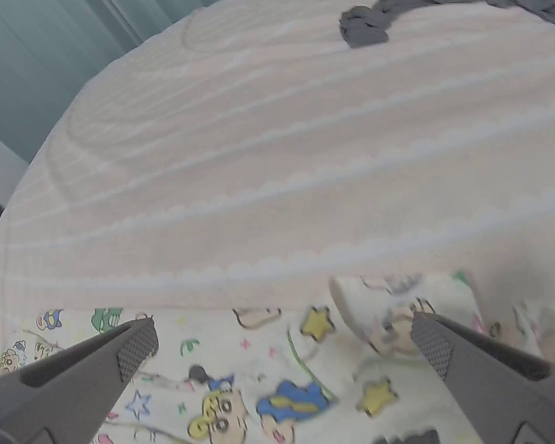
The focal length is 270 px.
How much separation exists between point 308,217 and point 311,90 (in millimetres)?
179

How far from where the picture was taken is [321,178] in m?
0.243

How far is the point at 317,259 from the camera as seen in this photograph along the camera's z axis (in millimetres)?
210

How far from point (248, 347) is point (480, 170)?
22.5 cm

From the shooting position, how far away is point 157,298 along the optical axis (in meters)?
0.255

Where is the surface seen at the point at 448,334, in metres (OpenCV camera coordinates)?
(0.053, 0.037, 0.076)

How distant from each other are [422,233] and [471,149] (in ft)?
0.291

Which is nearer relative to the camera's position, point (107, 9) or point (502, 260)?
point (502, 260)

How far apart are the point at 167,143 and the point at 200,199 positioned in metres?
0.160

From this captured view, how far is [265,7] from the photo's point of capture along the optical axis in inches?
22.13

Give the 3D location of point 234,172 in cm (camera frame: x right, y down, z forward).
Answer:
(-4.7, -5.3, 29.3)

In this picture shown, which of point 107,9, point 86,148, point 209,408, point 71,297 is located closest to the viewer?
point 209,408

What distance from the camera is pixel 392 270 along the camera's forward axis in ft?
0.600

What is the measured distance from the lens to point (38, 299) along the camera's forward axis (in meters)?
0.351

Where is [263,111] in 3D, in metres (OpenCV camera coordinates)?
(-0.018, -0.140, 0.330)

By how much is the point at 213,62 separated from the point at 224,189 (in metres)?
0.352

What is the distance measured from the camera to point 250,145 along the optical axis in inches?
11.96

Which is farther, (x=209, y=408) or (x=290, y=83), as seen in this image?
(x=290, y=83)

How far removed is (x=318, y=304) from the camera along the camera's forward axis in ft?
0.629

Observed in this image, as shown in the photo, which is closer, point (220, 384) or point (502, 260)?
point (502, 260)

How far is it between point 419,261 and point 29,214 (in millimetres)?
822

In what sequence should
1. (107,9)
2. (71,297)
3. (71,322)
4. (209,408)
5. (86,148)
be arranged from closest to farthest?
1. (209,408)
2. (71,322)
3. (71,297)
4. (86,148)
5. (107,9)

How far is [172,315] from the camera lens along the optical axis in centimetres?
23.6
